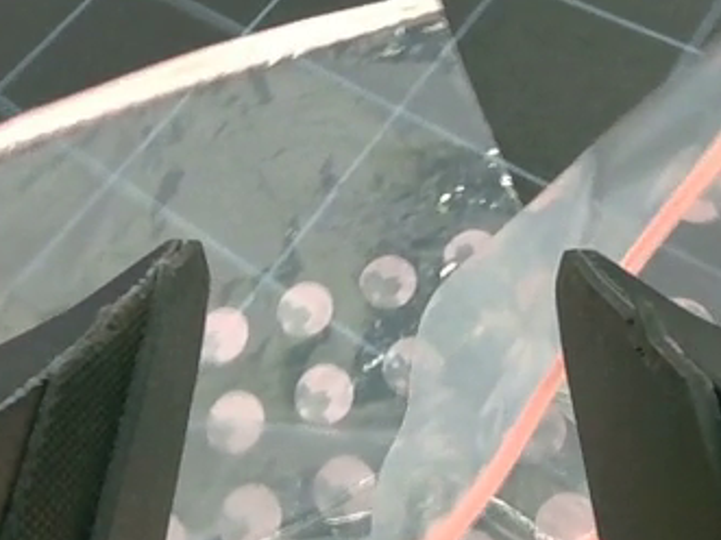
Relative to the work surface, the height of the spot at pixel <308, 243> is 0.000 meters.
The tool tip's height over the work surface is 0.216 meters.
